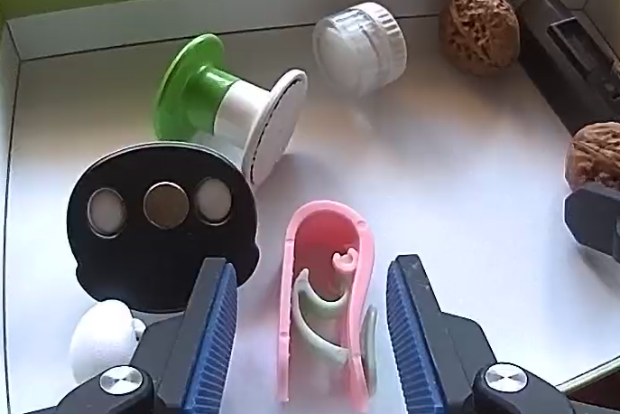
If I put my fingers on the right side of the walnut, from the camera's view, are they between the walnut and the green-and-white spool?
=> no
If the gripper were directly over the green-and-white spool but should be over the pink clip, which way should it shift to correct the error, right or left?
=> right
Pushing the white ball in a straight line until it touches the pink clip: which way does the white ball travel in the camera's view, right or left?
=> right
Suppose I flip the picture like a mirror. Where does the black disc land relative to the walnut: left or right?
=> right
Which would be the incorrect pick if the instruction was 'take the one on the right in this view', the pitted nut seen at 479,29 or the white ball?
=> the white ball
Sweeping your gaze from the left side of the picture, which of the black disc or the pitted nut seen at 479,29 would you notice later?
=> the pitted nut
